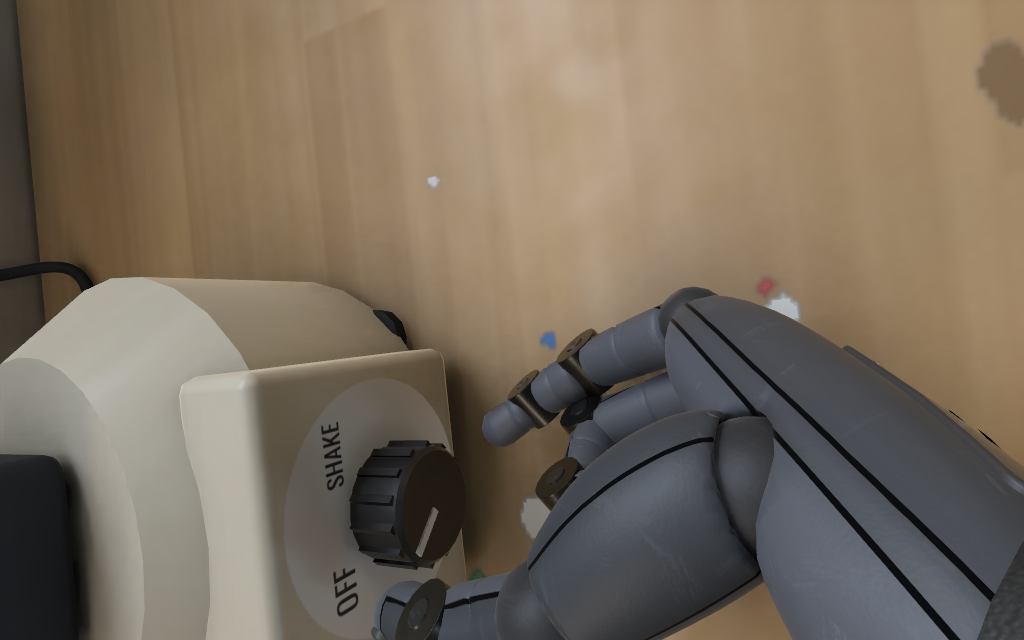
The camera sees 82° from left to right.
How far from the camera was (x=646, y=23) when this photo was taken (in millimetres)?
170

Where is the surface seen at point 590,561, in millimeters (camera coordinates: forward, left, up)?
(80, -11, -33)

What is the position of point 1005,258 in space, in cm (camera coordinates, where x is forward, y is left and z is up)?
(13.3, -11.1, 1.4)

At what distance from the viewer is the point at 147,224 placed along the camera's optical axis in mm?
289

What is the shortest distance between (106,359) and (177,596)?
0.200 ft

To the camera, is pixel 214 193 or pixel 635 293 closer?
pixel 635 293

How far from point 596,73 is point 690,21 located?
2.9 centimetres

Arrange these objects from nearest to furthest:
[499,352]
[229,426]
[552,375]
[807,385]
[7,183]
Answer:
[807,385] < [229,426] < [552,375] < [499,352] < [7,183]

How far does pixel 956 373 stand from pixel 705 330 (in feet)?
0.267

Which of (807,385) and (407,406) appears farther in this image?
(407,406)

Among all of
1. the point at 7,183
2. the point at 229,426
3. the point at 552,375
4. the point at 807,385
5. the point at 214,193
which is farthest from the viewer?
the point at 7,183

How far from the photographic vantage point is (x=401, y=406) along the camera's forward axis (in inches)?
6.80

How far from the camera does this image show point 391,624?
120 mm

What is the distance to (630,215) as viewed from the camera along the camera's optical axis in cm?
17.4

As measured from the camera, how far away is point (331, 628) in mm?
142

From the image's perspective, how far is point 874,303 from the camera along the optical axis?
0.145m

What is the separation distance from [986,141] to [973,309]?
0.038 metres

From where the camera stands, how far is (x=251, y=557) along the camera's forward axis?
0.131 meters

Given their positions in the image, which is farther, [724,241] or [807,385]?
[724,241]

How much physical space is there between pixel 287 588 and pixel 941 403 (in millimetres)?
158

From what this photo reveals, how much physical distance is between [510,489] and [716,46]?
0.482ft

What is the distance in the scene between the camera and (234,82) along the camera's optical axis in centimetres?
25.5

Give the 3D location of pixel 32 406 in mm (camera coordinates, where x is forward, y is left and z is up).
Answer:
(155, 126, -23)
